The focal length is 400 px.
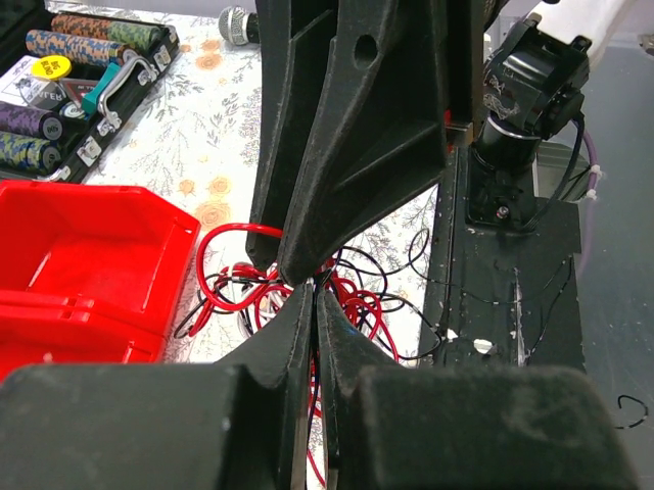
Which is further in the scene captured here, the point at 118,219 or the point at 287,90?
the point at 118,219

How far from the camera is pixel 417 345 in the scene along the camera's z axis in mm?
358

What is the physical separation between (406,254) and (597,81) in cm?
38.6

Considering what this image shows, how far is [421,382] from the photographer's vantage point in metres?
0.033

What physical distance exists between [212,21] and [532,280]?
60.1 cm

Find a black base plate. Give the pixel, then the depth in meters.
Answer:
[511,296], 0.380 meters

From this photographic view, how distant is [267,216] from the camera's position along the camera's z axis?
0.497 ft

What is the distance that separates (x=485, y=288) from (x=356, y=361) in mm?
343

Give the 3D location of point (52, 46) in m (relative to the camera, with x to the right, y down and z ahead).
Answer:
(-0.370, -0.281, 0.550)

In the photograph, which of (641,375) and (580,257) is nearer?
(641,375)

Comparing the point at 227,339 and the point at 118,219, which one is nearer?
the point at 227,339

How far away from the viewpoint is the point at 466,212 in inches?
16.78

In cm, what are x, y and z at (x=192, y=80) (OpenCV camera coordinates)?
(-17.8, -23.8, 56.1)

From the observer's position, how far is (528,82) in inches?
13.27

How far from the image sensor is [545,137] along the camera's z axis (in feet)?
1.240

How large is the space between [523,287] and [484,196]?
107 millimetres

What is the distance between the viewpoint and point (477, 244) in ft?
1.348

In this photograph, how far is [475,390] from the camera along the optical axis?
0.106 ft
